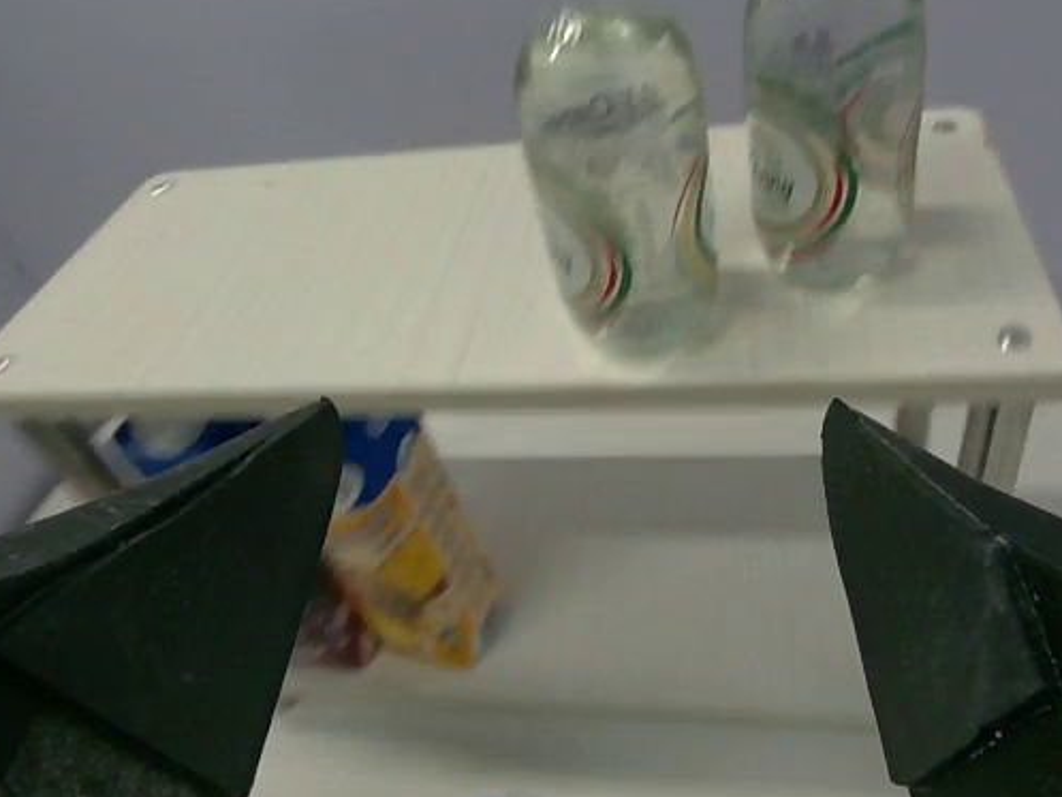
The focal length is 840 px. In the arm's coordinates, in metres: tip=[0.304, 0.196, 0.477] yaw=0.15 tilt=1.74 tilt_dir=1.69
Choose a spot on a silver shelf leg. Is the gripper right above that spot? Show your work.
Silver shelf leg: pixel (996, 424)
Going straight down, the gripper lands at: (676, 737)
Offset right in the image ≈ 0.131 m
Offset up in the image ≈ 0.129 m
Image right, in the arm's axes = (cos(yaw), sin(yaw)) = (cos(0.15), sin(0.15)) = (0.989, 0.149)
Image up, in the arm's axes = (-sin(yaw), cos(yaw)) = (-0.149, 0.989)
Move = offset right · image right + offset up · image up = 0.131 · (0.989, 0.149) + 0.129 · (-0.149, 0.989) = (0.110, 0.147) m
New position = tip + move = (0.304, 0.196) + (0.110, 0.147) = (0.414, 0.343) m
Length of the move = √(0.110² + 0.147²) = 0.184 m
Lined up (within 0.02 m)? 0.184 ≥ 0.02, so no
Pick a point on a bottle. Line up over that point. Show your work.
Bottle: pixel (834, 7)
Going straight down, the gripper lands at: (676, 737)
Offset right in the image ≈ 0.079 m
Offset up in the image ≈ 0.176 m
Image right, in the arm's axes = (cos(yaw), sin(yaw)) = (cos(0.15), sin(0.15)) = (0.989, 0.149)
Image up, in the arm's axes = (-sin(yaw), cos(yaw)) = (-0.149, 0.989)
Move = offset right · image right + offset up · image up = 0.079 · (0.989, 0.149) + 0.176 · (-0.149, 0.989) = (0.052, 0.186) m
New position = tip + move = (0.304, 0.196) + (0.052, 0.186) = (0.356, 0.382) m
Length of the move = √(0.052² + 0.186²) = 0.193 m
Lined up before the move (within 0.02 m)? 0.193 ≥ 0.02, so no
